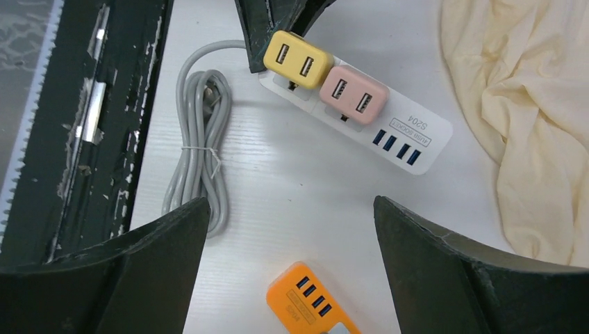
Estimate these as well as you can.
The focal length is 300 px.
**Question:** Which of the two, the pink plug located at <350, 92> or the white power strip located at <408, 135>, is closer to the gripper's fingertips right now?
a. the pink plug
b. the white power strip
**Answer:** a.

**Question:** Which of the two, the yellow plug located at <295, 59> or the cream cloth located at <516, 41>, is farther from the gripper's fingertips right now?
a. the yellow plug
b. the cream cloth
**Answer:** b.

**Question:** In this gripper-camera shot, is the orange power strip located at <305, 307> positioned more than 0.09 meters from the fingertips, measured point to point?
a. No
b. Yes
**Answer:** b.

